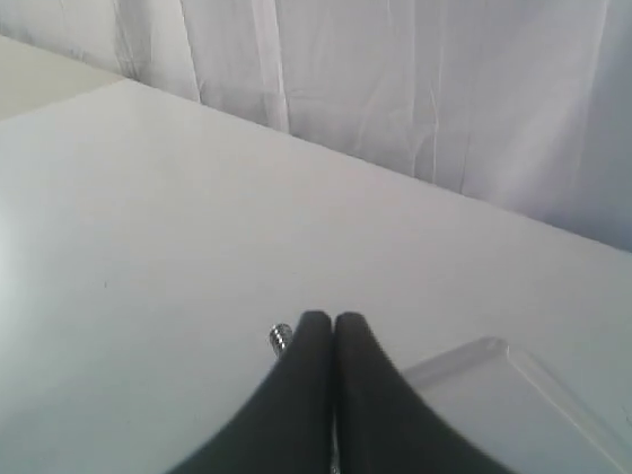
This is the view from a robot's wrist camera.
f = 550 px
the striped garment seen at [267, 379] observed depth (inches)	Not in this picture.
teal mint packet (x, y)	Not in this picture.
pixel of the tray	[510, 406]
